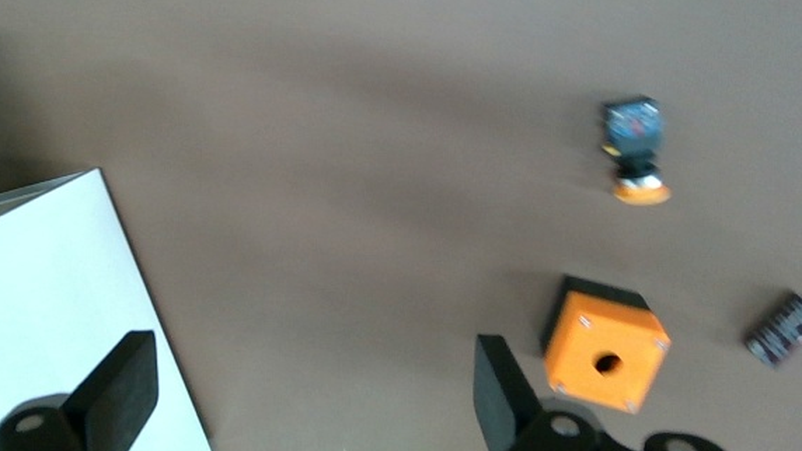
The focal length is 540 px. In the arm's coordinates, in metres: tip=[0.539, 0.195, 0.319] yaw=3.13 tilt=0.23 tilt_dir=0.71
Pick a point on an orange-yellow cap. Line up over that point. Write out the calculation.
Orange-yellow cap: at (641, 193)
Where the gripper would land: (403, 122)
Offset right in the image: about 0.191 m
Offset up in the image: about -0.047 m
Image right, in the arm's axes = (cos(yaw), sin(yaw)) = (cos(3.13), sin(3.13)) = (-1.000, 0.012)
Image up, in the arm's axes = (-sin(yaw), cos(yaw)) = (-0.012, -1.000)
Move = offset right * image right + offset up * image up = 0.191 * (-1.000, 0.012) + (-0.047) * (-0.012, -1.000) = (-0.190, 0.049) m
New position = tip + move = (0.539, 0.195) + (-0.190, 0.049) = (0.349, 0.244) m
Distance to move = sqrt((-0.190)^2 + 0.049^2) = 0.196 m
Lined up to begin with (within 0.02 m)? 0.196 >= 0.02, so no
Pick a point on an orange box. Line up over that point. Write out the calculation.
Orange box: at (606, 348)
Where the gripper would land: (403, 122)
Offset right in the image: about 0.170 m
Offset up in the image: about -0.169 m
Image right, in the arm's axes = (cos(yaw), sin(yaw)) = (cos(3.13), sin(3.13)) = (-1.000, 0.012)
Image up, in the arm's axes = (-sin(yaw), cos(yaw)) = (-0.012, -1.000)
Move = offset right * image right + offset up * image up = 0.170 * (-1.000, 0.012) + (-0.169) * (-0.012, -1.000) = (-0.168, 0.171) m
New position = tip + move = (0.539, 0.195) + (-0.168, 0.171) = (0.371, 0.366) m
Distance to move = sqrt((-0.168)^2 + 0.171^2) = 0.240 m
Lined up to begin with (within 0.02 m)? 0.240 >= 0.02, so no
